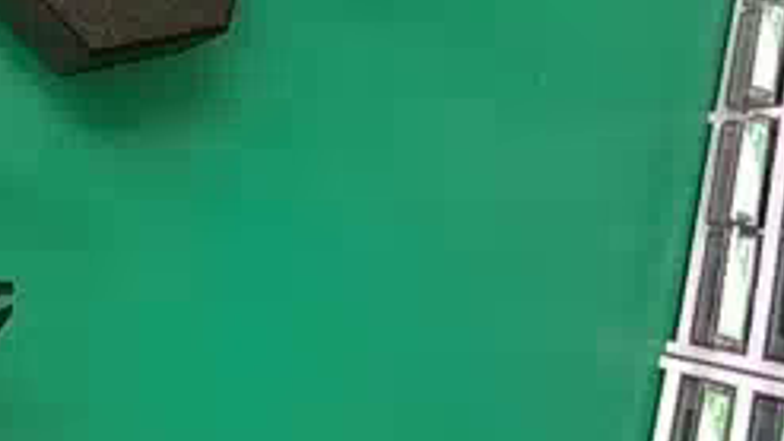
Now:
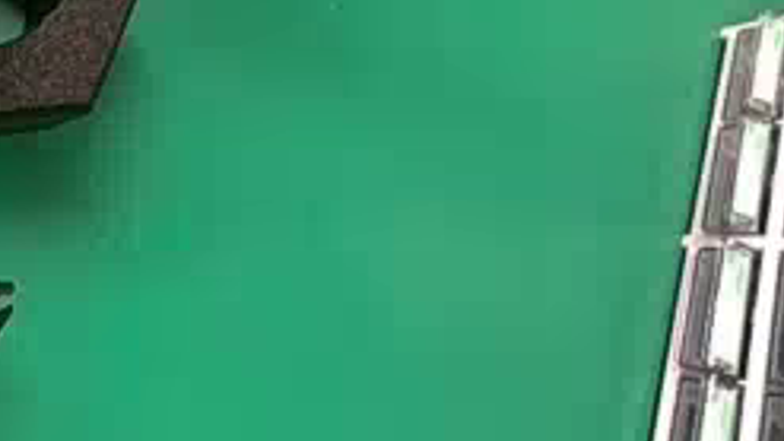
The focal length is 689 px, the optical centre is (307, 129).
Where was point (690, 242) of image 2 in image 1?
[715, 118]
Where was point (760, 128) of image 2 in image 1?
[777, 10]
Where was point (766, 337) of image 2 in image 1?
[782, 193]
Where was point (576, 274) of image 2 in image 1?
[610, 150]
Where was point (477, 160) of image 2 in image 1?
[518, 56]
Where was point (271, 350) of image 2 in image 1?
[361, 216]
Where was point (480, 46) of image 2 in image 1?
out of view
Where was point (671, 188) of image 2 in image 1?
[696, 71]
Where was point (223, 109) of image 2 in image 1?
[308, 27]
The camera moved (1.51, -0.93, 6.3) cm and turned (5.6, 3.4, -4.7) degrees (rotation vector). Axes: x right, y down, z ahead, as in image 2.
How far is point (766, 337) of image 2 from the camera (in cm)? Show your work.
In image 1: (782, 193)
Lens distortion: small
Without the rotation = (782, 193) rotated by (-5.6, -3.4, 4.7) degrees = (722, 294)
Shift in x = 722 - 766 = -44 px
Pixels from centre = 722 - 307 = 415 px
Depth = (focal length * move right - pixels from centre * move ahead) / shift = (689 * 1.51 - 415 * 6.3) / (-44) = (1040.39 - 2614.5) / (-44) = -1574.11 / (-44) = 35.8 cm
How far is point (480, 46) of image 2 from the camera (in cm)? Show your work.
In image 1: out of view, so can't triangulate
Depth ≈ 33.7 cm
